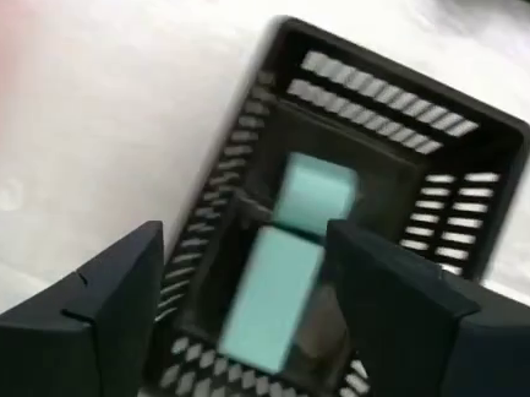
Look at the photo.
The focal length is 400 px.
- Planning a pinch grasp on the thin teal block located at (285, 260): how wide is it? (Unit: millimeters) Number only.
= 30
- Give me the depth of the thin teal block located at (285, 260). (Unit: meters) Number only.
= 0.177
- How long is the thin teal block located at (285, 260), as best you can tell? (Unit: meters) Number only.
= 0.058
